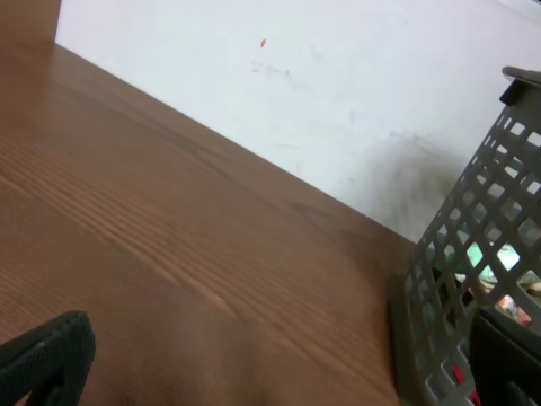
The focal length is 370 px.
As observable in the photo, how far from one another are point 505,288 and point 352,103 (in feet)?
1.284

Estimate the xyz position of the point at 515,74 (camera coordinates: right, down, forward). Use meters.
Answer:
(0.218, -0.114, 0.325)

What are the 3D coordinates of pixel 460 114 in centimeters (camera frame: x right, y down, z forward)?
(28.0, -13.1, 54.2)

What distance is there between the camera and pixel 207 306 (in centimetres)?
32.3

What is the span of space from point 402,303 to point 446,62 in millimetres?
348

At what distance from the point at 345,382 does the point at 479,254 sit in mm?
158

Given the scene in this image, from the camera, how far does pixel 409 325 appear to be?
36.1 centimetres

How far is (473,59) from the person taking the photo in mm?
511

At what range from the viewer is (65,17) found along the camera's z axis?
2.075 ft

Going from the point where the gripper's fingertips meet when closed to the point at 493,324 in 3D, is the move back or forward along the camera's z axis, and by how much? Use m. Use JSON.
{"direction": "back", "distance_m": 0.019}

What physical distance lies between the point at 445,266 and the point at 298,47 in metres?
0.389

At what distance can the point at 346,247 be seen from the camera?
51.8 centimetres

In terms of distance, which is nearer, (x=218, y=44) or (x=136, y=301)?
(x=136, y=301)

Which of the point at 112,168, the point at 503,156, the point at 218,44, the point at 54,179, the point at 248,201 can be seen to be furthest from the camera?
the point at 218,44

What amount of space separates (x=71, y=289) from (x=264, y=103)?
1.402 feet

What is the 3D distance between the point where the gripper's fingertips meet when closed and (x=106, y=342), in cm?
3.9

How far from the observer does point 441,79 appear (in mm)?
531

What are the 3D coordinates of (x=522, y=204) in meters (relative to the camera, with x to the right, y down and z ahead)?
(0.181, 0.001, 0.263)

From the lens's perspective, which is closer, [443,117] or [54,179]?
[54,179]

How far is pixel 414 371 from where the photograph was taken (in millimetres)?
316

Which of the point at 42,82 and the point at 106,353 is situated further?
the point at 42,82

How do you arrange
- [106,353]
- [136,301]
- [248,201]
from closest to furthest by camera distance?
[106,353]
[136,301]
[248,201]

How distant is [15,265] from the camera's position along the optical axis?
27.1 cm

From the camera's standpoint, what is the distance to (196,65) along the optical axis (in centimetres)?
61.0

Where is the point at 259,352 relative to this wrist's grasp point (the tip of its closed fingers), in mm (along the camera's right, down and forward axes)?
(-7, 92, 212)

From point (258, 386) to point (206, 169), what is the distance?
12.40 inches

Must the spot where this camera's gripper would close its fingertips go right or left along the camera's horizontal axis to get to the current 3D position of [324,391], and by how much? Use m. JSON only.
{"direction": "right", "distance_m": 0.046}
